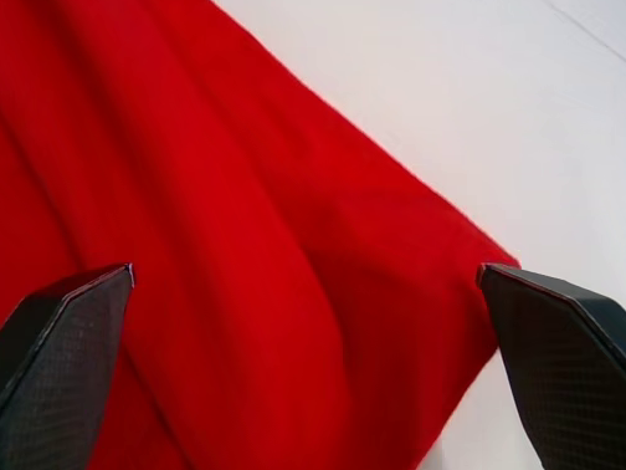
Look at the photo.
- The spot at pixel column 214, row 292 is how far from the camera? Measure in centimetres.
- roughly 10.4 centimetres
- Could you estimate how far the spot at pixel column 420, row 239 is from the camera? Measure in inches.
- roughly 4.6 inches
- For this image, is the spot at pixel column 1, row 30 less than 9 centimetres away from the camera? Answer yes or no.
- no
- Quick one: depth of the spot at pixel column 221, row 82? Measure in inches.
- roughly 5.6 inches
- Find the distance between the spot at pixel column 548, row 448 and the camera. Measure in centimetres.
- roughly 7.9 centimetres
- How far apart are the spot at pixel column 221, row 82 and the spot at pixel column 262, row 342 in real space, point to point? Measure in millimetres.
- roughly 80 millimetres
